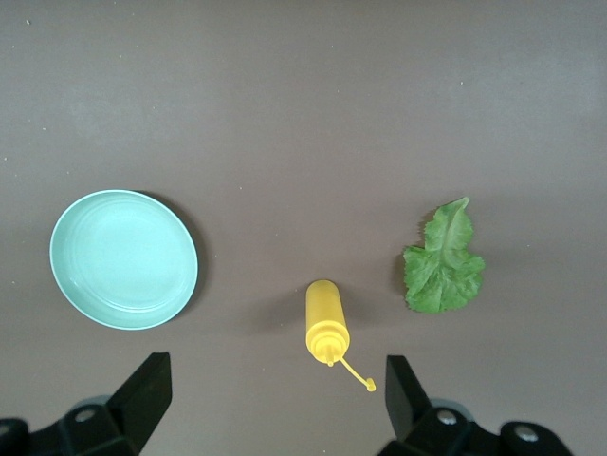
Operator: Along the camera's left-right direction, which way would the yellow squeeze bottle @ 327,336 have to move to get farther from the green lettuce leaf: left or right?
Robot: Left
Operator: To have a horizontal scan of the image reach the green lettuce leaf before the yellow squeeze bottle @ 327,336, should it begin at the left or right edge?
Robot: Right
